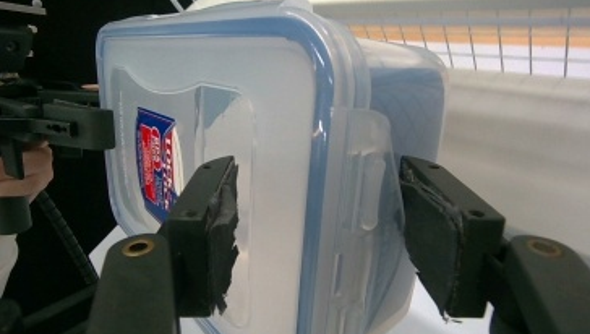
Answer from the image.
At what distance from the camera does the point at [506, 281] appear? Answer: The depth is 6.6 centimeters.
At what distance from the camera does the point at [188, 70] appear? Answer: The depth is 14.4 centimeters.
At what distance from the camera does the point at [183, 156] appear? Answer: The depth is 16.8 centimeters.
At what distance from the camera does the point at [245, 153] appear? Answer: The depth is 10.7 centimeters.
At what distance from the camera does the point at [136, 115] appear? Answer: The depth is 20.1 centimeters.
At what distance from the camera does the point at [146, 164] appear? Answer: The depth is 20.2 centimeters.
